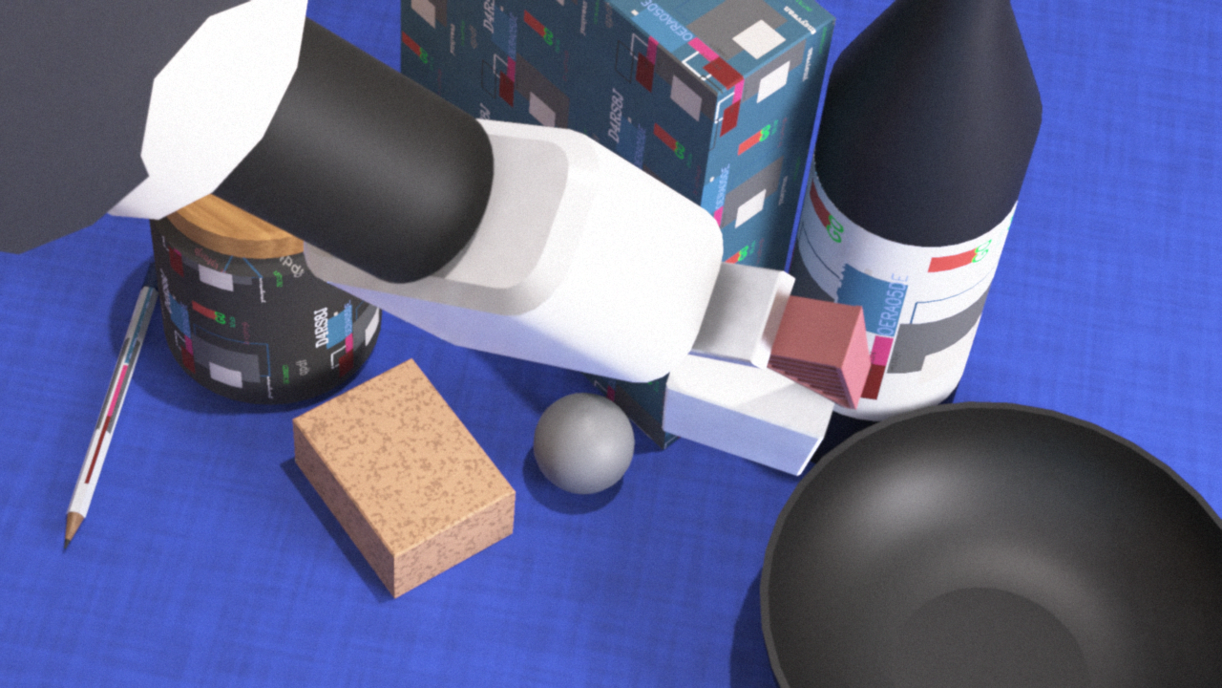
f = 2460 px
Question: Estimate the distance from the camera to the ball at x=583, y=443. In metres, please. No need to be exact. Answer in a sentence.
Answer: The distance between the lens and the ball at x=583, y=443 is 0.95 m.

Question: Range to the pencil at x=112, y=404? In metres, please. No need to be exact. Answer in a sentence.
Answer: The pencil at x=112, y=404 has a depth from the camera of 0.98 m.

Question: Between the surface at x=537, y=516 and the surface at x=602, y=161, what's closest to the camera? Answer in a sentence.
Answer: Weighing the surface at x=537, y=516 against the surface at x=602, y=161 for camera distance, the nearer is the surface at x=602, y=161.

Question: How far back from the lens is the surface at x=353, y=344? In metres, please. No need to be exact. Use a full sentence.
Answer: The distance between the camera and the surface at x=353, y=344 comes out to 0.98 m.

